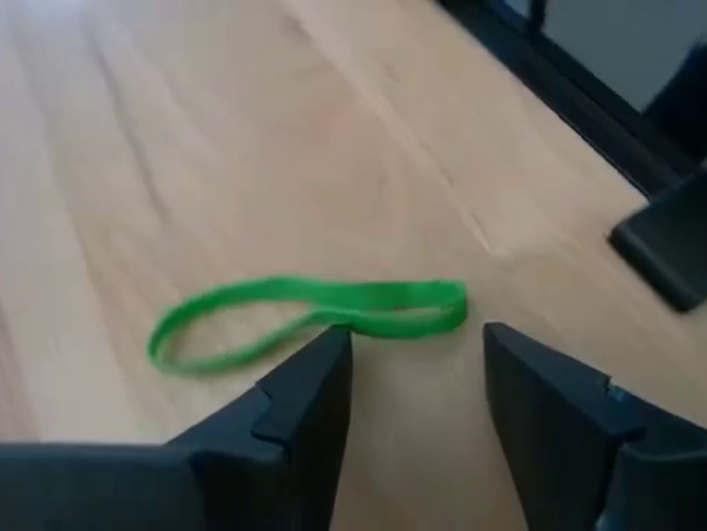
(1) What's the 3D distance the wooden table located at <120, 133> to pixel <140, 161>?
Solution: Roughly 0.015 m.
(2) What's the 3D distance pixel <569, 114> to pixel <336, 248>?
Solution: Roughly 0.079 m.
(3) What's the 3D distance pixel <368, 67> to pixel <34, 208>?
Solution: Roughly 0.110 m.
